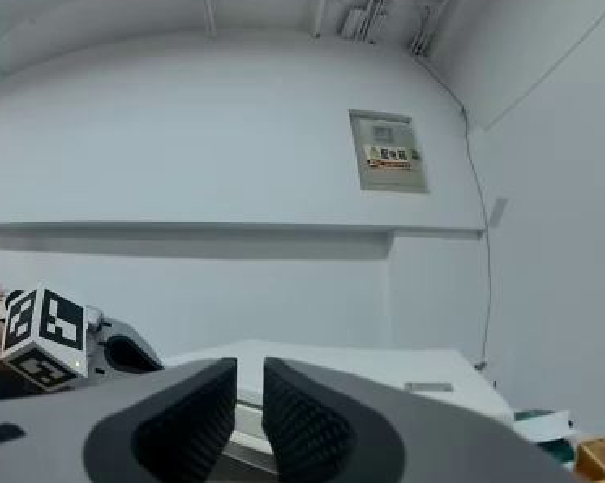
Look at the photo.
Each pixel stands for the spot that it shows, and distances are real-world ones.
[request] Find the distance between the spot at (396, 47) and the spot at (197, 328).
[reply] Best guess: 255 cm.
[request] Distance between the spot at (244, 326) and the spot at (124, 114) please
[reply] Approximately 149 cm.
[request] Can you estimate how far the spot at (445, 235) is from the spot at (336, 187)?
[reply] Around 73 cm, point to point.
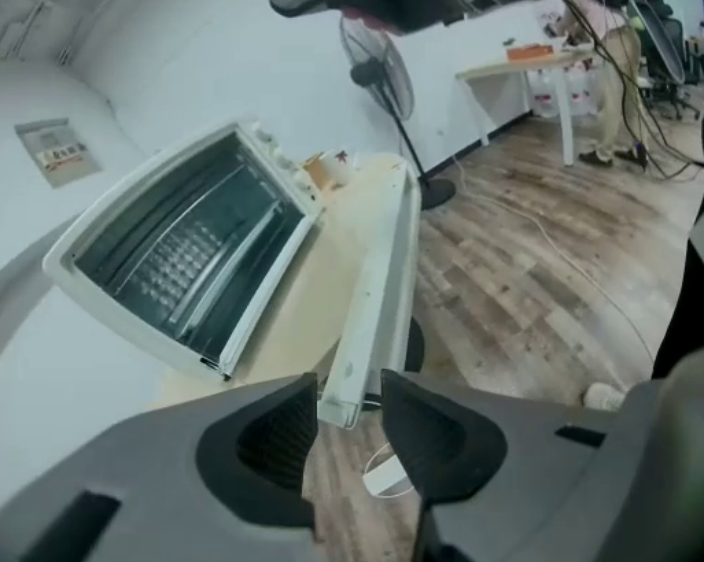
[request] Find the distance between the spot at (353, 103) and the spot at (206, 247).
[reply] Best guess: 158 cm.
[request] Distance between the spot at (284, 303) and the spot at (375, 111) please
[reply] Approximately 176 cm.
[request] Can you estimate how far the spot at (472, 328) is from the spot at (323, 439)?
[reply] Around 86 cm, point to point.
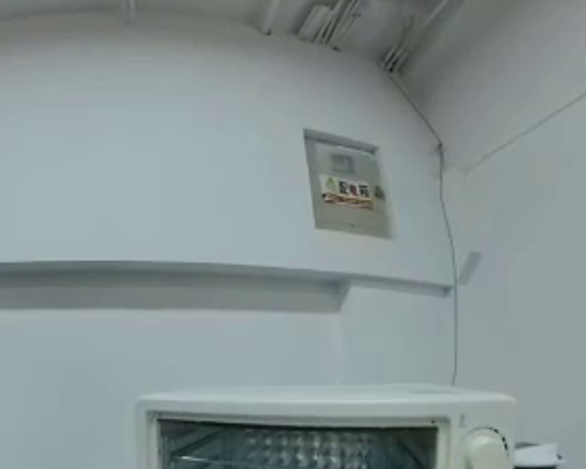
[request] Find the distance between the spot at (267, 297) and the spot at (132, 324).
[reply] Best guess: 62 cm.
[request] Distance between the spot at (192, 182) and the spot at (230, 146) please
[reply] Approximately 27 cm.
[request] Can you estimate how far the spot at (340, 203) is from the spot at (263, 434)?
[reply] Around 131 cm, point to point.
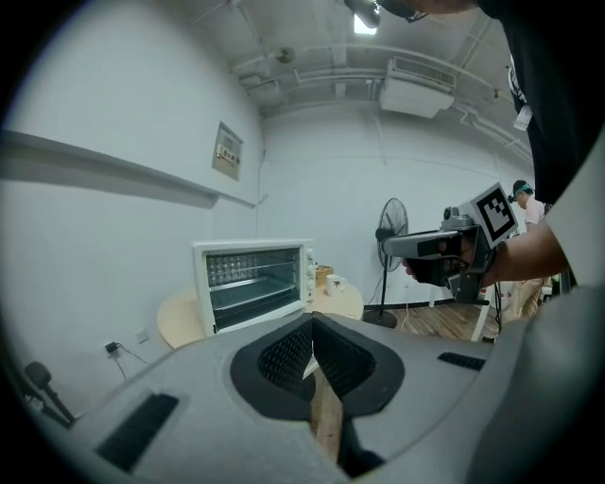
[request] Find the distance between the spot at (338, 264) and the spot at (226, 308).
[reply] Best guess: 166 cm.
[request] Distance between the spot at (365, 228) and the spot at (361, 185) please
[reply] Approximately 57 cm.
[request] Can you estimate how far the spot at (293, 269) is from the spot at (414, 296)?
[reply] Around 210 cm, point to point.
